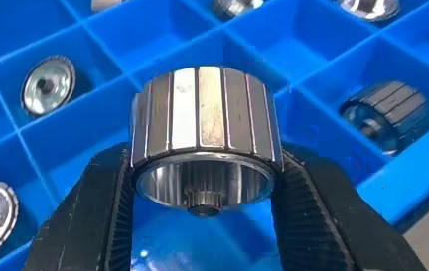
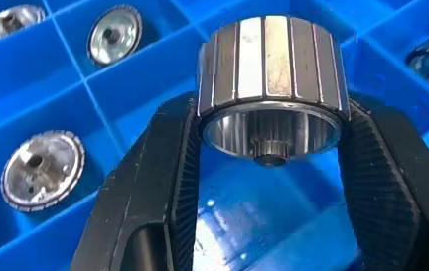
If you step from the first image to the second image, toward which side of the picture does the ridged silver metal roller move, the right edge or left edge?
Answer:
right edge
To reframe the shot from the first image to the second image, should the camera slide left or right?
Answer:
left
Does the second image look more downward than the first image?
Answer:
yes
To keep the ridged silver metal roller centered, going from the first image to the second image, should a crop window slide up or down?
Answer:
up
